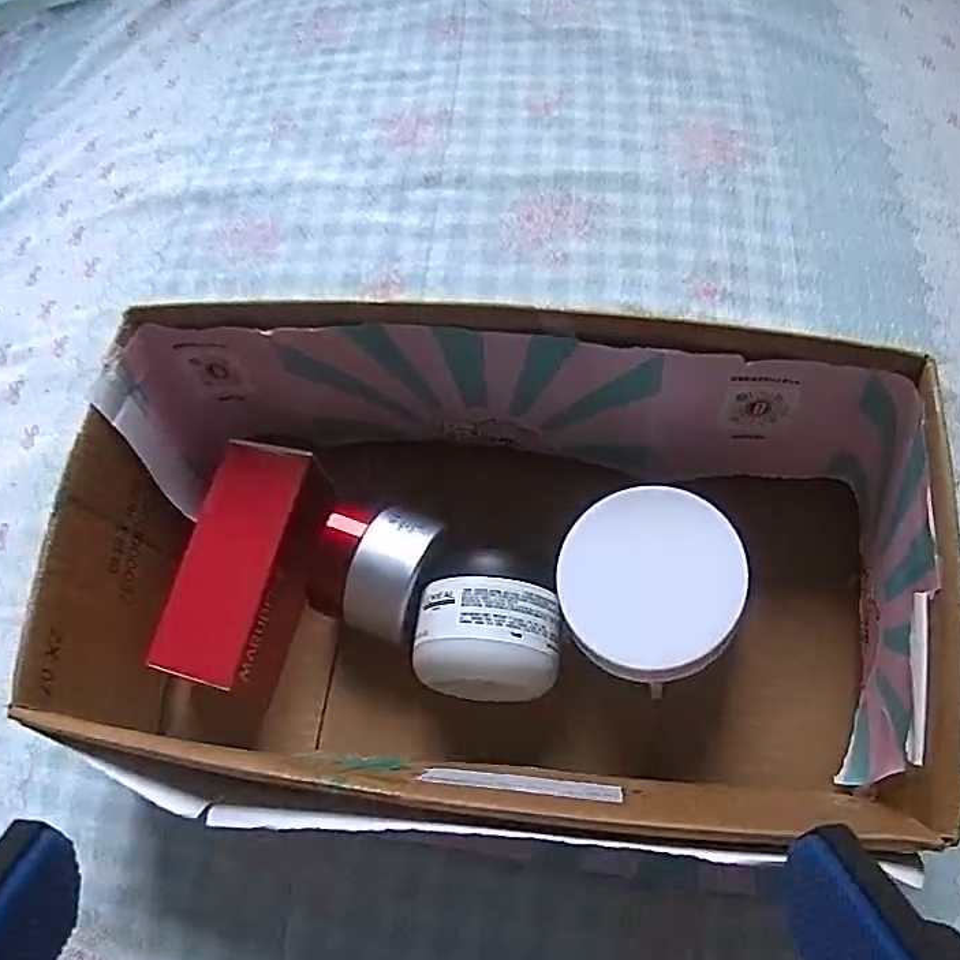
Someone mistakenly called the bigger of these two the smaller one. Which did they call smaller, the cardboard box located at (736, 759) or the white-lidded jar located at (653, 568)?
the cardboard box
To photograph it on a seamless paper sweep, which of the white-lidded jar or the cardboard box located at (736, 759) would need the longer sheet?
the cardboard box
Which side of the cardboard box located at (736, 759) would you tap to send it toward the middle of the picture, left or right?
right
In which direction, left or right, would the white-lidded jar travel across the frame if it were taken away from the middle?
right
Between saying the white-lidded jar is on the photo's right and saying it is on the photo's left, which is accurate, the second or the first?
the first
Pushed sideways the short way to the frame's border, which border does the cardboard box located at (736, 759) hit, right or left?
right
